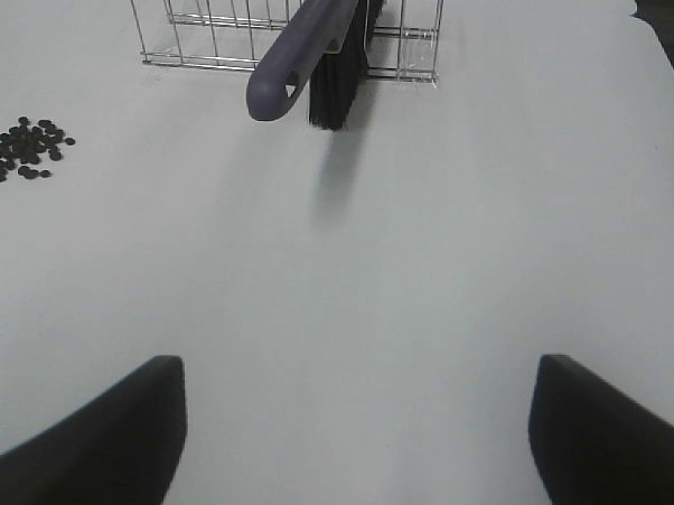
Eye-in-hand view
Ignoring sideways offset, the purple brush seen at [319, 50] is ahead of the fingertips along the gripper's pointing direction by 324 mm.
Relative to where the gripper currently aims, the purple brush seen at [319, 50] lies 21 mm to the left and 62 mm up.
